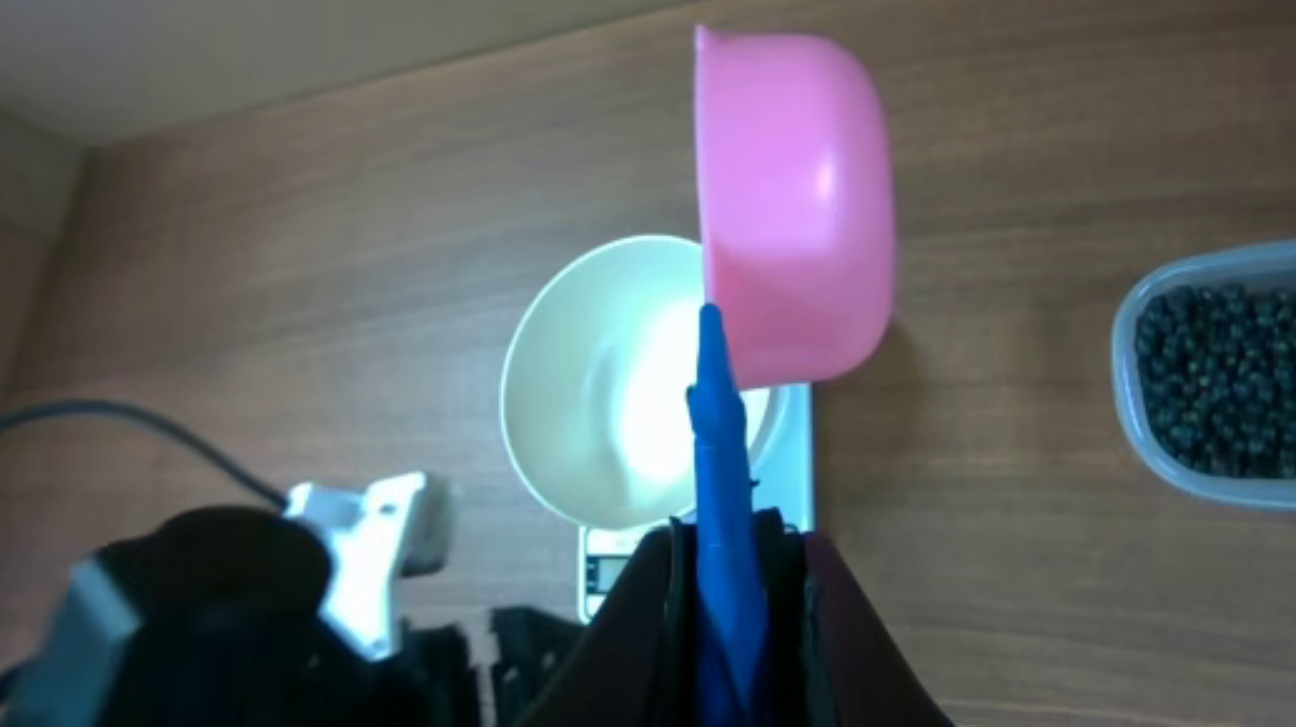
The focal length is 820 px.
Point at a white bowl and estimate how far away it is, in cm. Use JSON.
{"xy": [602, 354], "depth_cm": 52.4}
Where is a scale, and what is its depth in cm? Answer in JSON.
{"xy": [785, 472], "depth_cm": 48.1}
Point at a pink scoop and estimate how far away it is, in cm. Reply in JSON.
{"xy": [790, 136], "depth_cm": 13.9}
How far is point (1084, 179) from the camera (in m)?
0.503
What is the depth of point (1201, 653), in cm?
40.1
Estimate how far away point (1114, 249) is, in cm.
48.2
